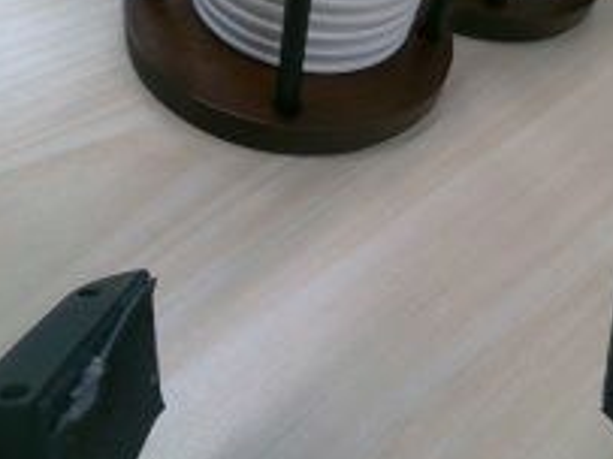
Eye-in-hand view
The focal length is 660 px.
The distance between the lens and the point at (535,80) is 23.7 cm.
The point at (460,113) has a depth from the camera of 22.0 cm.
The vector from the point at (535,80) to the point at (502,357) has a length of 11.7 cm.
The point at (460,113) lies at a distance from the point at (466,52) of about 3.3 cm.
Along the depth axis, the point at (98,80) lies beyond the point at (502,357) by 3.6 cm.
